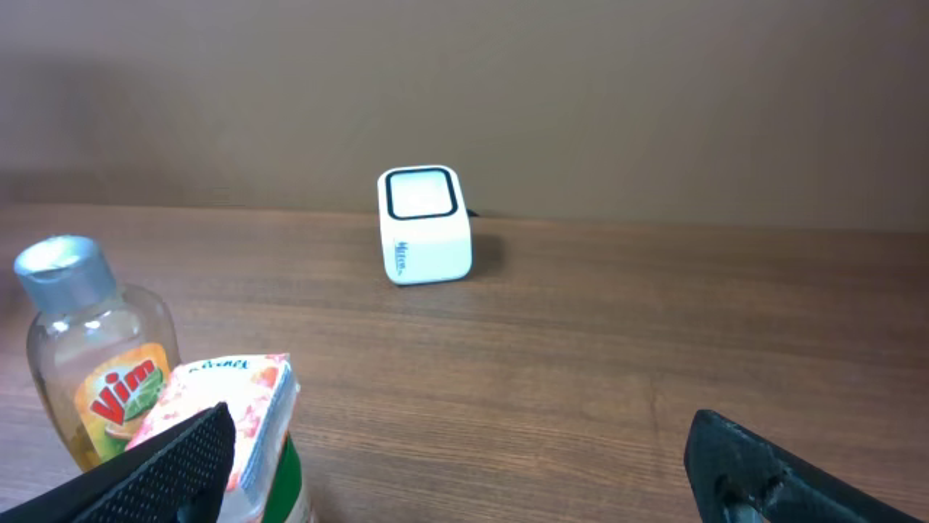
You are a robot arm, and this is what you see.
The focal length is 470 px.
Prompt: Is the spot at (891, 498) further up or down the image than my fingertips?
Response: The spot at (891, 498) is further down in the image.

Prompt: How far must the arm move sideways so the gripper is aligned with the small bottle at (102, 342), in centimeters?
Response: 16.9 cm to the left, more or less.

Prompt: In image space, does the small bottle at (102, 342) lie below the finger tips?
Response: No.

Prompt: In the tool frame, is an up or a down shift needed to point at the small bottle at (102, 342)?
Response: Shift down.

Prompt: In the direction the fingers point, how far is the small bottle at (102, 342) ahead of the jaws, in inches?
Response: Looks like 4.4 in.

